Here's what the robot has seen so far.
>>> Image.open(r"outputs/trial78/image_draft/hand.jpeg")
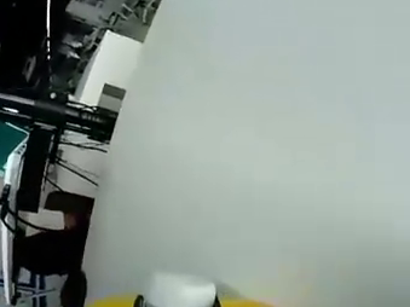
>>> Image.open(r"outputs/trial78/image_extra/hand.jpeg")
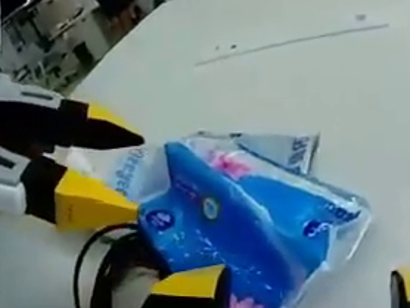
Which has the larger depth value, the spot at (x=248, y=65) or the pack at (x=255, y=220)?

The spot at (x=248, y=65).

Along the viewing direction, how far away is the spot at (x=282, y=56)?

0.381m.

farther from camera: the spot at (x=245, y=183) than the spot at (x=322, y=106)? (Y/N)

N.

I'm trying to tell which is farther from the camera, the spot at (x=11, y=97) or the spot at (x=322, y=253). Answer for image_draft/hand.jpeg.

The spot at (x=11, y=97).

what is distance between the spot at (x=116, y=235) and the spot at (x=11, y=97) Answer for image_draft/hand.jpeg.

0.315m.

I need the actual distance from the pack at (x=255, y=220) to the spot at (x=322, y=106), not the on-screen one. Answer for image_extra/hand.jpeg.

0.163m.

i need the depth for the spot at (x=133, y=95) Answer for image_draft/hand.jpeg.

0.404m.

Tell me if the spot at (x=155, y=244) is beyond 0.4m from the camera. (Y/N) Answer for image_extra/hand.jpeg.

N.

